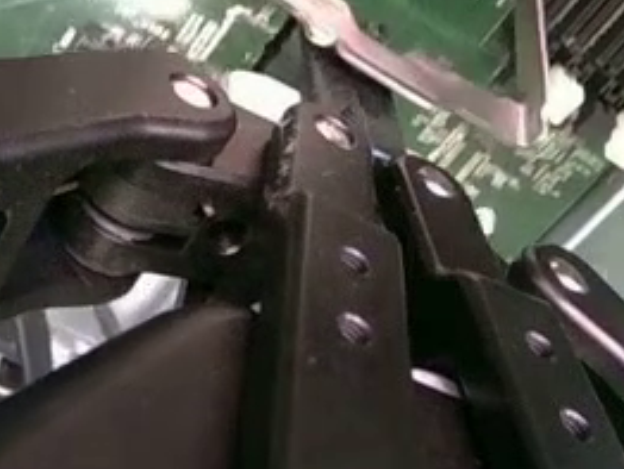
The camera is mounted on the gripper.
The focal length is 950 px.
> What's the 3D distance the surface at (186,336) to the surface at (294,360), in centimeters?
approx. 1.1 cm
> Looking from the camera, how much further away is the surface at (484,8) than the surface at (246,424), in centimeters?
approx. 12.7 cm
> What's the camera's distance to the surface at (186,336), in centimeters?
approx. 8.3 cm
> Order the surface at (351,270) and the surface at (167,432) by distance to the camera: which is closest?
the surface at (167,432)
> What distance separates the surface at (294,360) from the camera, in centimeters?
approx. 7.6 cm
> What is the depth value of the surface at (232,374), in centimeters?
approx. 8.1 cm
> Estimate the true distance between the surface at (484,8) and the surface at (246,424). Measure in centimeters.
approx. 14.8 cm
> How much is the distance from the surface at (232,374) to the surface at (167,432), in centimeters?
approx. 1.0 cm
